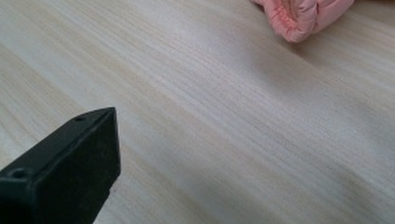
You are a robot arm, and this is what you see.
Pixel column 164, row 77 appears at a camera distance of 6 inches.
Pixel column 50, row 103 appears at a camera distance of 6 inches.
Pixel column 255, row 71 appears at a camera distance of 5 inches.
Pixel column 244, row 41 appears at a camera distance of 6 inches.
Pixel column 26, row 105 appears at a camera distance of 6 inches.
Pixel column 177, row 39 appears at a camera distance of 6 inches.
The segment joining pixel column 255, row 71 and pixel column 26, row 105 has a length of 4 inches.
Pixel column 122, row 45 is at a depth of 6 inches.
